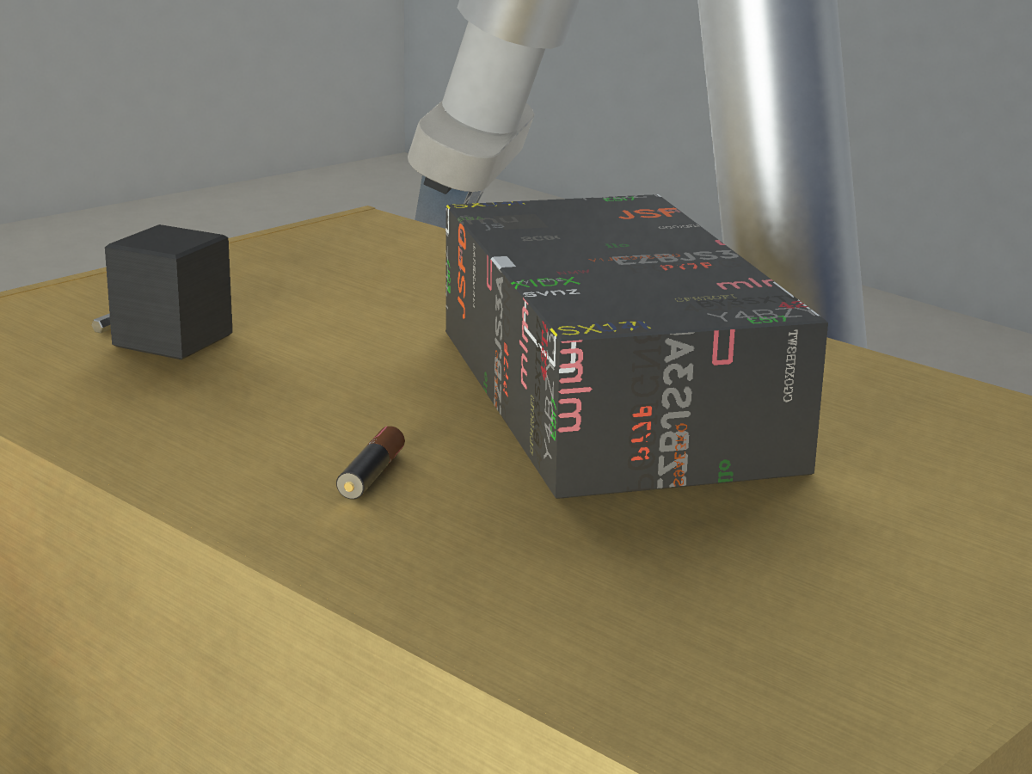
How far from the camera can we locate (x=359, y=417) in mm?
642

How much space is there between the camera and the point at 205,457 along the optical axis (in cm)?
60.4

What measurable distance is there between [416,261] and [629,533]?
323mm

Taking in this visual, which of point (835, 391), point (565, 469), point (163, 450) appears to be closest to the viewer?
point (565, 469)

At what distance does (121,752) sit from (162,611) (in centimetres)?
8.1

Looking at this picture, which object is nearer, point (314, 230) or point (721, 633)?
point (721, 633)

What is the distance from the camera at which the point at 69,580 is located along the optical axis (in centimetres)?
61.0

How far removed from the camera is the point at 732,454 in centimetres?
58.6

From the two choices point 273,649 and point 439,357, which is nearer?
point 273,649

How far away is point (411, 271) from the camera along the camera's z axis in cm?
82.3

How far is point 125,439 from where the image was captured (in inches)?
24.33

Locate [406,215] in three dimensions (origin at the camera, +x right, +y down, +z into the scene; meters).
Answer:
(-0.293, -0.459, 4.389)

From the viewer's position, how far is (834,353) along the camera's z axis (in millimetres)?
722

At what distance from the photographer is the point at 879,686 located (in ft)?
1.519

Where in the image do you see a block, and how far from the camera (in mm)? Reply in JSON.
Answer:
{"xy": [168, 291], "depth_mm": 687}

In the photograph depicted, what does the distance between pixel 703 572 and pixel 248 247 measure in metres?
0.409

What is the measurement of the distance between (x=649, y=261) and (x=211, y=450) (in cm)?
18.3

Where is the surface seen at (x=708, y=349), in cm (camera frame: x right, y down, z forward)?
(6.7, -1.3, 56.9)
